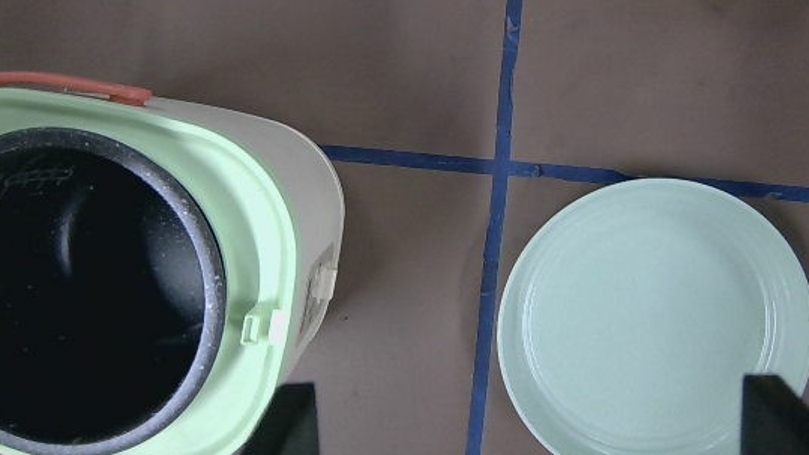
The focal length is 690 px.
Operator: Distance from the end of the fingers to the green plate at x=658, y=292, please.
Robot: 31.5 centimeters away.
